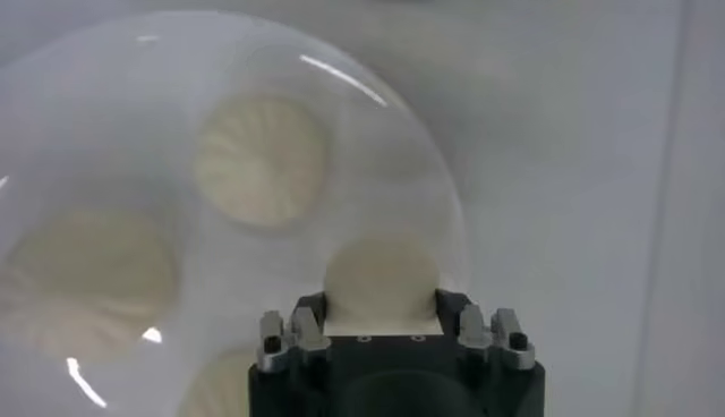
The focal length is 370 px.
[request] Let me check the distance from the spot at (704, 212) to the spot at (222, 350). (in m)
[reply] 0.429 meters
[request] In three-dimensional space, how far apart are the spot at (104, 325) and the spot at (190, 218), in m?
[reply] 0.077 meters
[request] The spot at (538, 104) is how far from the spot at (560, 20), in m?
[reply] 0.072 meters
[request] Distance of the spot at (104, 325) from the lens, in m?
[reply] 0.213 meters
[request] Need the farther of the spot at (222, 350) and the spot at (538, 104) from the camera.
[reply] the spot at (538, 104)
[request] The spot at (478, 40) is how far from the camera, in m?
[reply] 0.280 meters
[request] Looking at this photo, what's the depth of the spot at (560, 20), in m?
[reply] 0.299 meters
